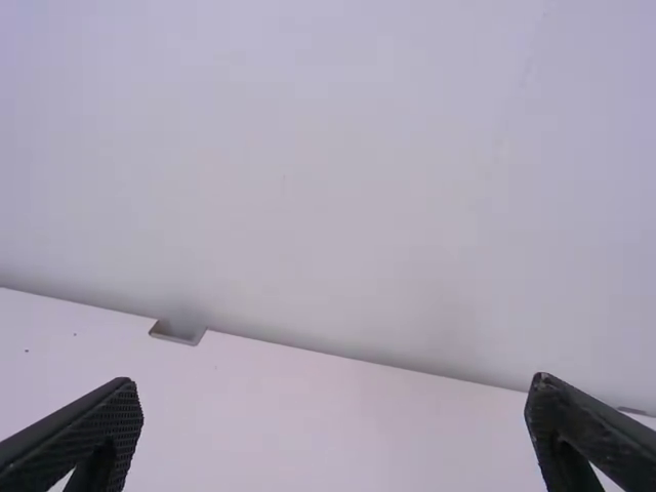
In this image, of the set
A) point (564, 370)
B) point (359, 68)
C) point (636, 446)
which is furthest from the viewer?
point (564, 370)

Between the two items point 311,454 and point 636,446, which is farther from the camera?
point 311,454

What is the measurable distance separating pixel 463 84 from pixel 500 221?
144mm

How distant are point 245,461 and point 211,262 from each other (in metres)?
0.23

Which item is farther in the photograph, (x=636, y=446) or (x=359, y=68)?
(x=359, y=68)

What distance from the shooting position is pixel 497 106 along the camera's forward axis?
366 mm

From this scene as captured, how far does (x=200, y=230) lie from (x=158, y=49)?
193 mm

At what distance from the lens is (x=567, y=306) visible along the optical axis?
0.45m

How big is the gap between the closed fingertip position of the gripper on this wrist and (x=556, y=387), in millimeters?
49

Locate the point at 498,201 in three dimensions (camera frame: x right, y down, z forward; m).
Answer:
(0.172, -0.050, 0.407)

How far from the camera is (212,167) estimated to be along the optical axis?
0.43 metres

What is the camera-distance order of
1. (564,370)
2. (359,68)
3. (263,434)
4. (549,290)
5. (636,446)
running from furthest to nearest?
(564,370), (549,290), (263,434), (359,68), (636,446)

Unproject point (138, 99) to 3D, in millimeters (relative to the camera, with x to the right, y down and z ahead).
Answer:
(-196, -156, 412)

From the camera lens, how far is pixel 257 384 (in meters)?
0.45

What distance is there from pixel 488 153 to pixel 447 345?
24.2 centimetres

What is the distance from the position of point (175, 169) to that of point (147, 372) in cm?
22.9

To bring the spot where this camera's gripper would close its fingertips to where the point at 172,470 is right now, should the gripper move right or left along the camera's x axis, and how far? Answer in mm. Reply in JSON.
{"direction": "left", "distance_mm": 141}

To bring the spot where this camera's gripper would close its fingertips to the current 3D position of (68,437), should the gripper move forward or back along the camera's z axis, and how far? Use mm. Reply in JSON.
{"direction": "back", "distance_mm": 25}

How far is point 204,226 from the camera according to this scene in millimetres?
472

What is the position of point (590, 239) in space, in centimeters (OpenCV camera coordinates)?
(27.0, -1.2, 41.2)

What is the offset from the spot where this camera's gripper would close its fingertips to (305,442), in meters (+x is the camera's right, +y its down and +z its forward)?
(-0.024, 0.156, 0.304)

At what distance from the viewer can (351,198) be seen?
42.7 cm

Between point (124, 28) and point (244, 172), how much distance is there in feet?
0.57

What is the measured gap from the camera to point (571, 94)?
353 millimetres

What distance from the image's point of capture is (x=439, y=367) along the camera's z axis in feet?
1.70

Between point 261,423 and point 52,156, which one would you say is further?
point 52,156

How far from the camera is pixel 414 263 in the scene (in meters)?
0.45
